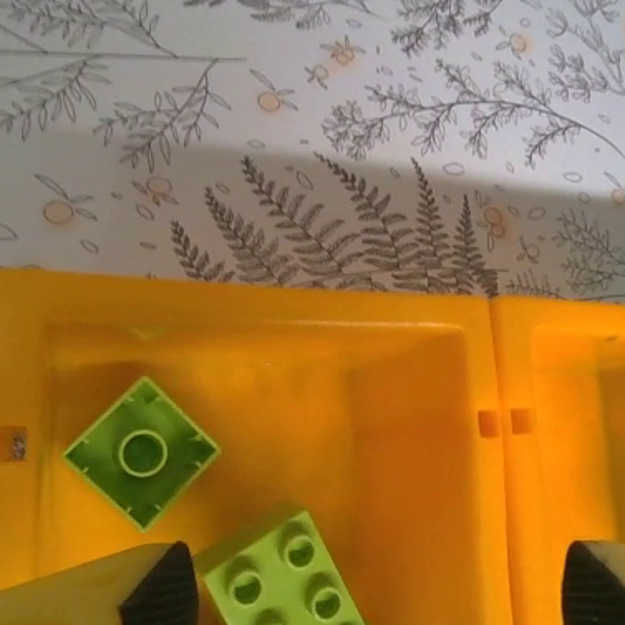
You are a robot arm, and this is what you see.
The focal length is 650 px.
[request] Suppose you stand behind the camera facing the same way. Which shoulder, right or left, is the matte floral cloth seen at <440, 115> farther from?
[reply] left
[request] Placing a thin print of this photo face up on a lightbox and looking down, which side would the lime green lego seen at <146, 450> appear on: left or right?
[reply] left
